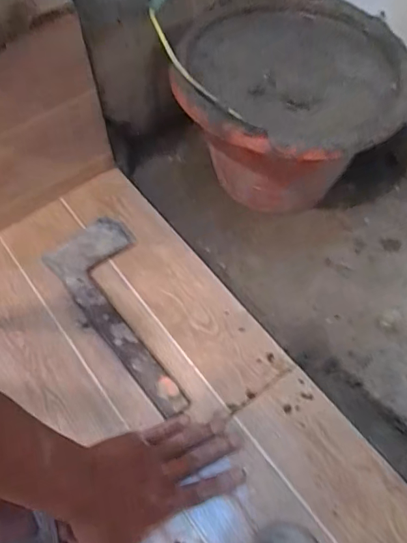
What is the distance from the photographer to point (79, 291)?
576 mm

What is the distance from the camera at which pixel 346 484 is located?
466 millimetres

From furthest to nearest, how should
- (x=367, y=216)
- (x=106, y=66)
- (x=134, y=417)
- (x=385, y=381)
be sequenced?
(x=367, y=216)
(x=106, y=66)
(x=385, y=381)
(x=134, y=417)

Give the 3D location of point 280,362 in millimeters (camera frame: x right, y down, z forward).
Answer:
(92, 109, 541)

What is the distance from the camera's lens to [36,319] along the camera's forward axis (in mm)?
563

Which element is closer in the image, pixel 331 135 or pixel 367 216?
pixel 331 135

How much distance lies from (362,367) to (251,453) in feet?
0.617

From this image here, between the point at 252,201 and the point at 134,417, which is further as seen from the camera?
the point at 252,201

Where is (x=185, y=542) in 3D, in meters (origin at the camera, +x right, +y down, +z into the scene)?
(-0.018, 0.271, 0.442)

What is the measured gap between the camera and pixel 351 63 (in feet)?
1.968

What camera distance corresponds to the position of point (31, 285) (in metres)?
0.588

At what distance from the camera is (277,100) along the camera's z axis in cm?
57.0

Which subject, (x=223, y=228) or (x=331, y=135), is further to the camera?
(x=223, y=228)

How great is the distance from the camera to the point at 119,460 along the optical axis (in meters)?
0.403

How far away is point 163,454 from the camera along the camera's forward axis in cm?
45.3

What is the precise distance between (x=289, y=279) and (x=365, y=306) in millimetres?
108

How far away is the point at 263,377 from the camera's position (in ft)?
1.745

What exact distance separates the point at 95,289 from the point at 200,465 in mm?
251

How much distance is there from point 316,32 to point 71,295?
1.572 feet

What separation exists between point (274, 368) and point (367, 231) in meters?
0.273

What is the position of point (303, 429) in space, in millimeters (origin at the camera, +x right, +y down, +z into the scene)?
(111, 174, 493)

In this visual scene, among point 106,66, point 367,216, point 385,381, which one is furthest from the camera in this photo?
point 367,216

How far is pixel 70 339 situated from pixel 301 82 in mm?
432
